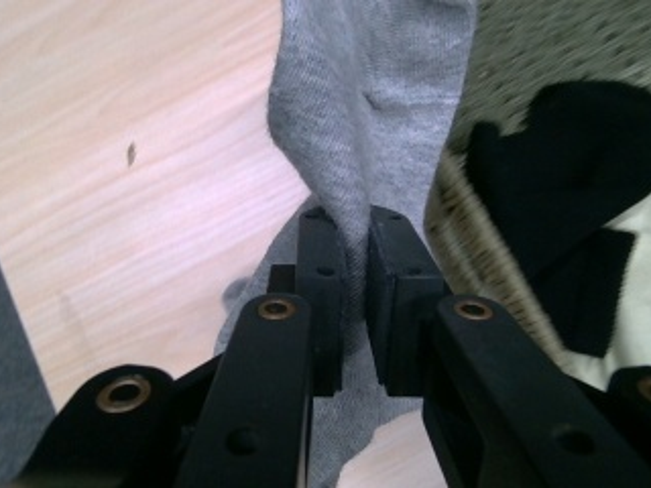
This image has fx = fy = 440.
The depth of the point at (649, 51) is 29.1 centimetres.
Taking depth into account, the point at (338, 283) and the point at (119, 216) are 25.1 centimetres apart.
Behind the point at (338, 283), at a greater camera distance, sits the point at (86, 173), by 21.3 centimetres.
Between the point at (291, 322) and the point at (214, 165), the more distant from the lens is the point at (214, 165).
